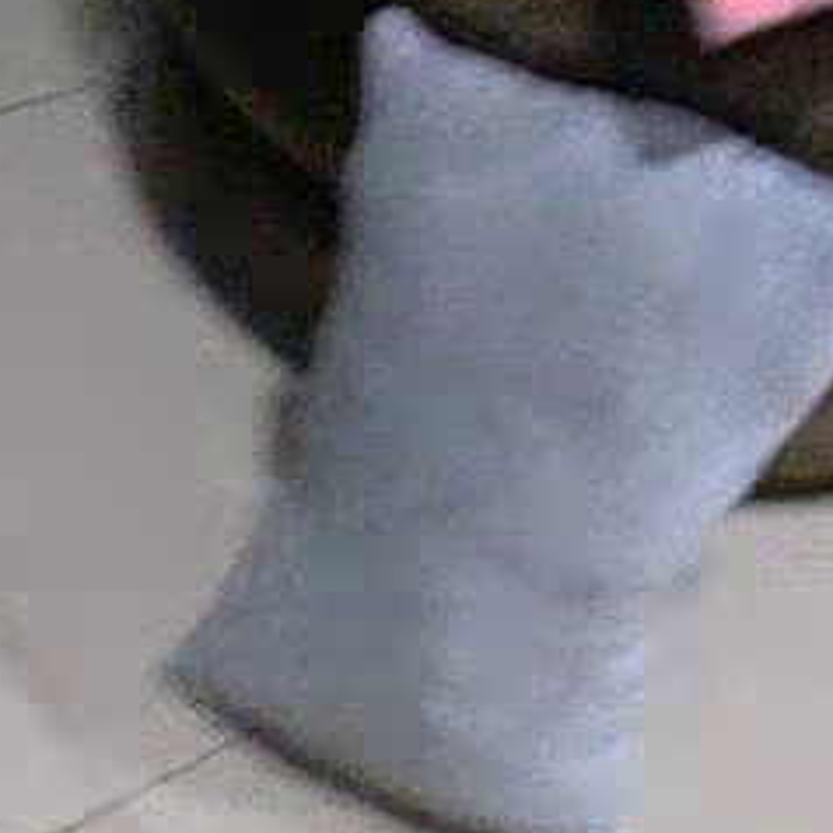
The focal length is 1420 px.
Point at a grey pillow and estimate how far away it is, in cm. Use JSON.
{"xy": [544, 425], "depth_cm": 66.2}
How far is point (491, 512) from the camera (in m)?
0.685
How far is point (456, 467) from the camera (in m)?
0.689
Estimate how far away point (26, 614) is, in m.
0.844
